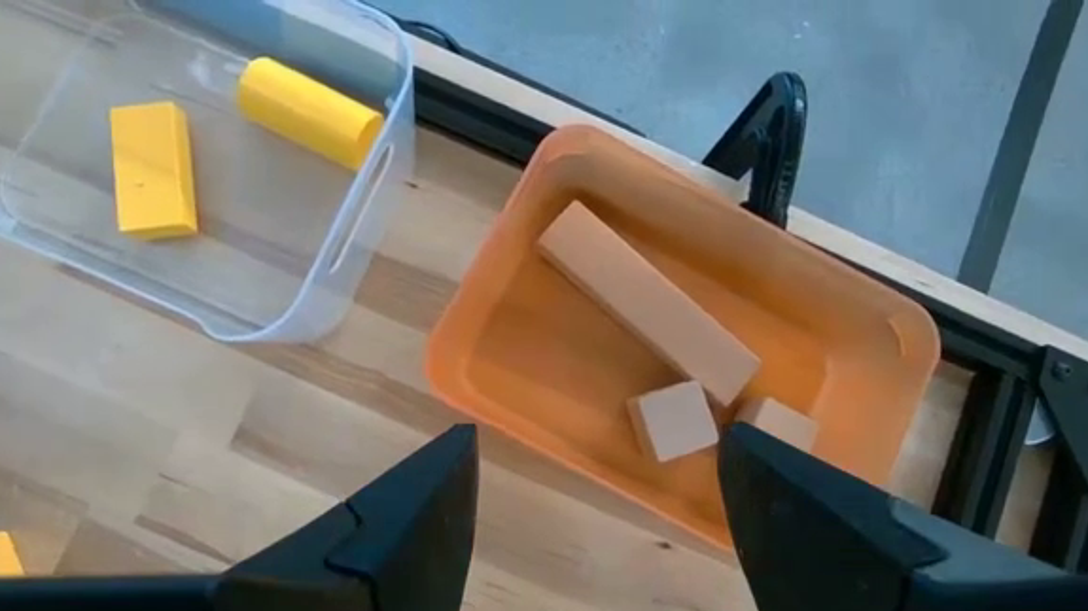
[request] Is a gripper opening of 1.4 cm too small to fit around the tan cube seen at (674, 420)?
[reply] yes
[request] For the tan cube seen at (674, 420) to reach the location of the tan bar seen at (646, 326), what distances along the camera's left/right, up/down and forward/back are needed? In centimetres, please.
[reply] left 1 cm, up 4 cm, forward 2 cm
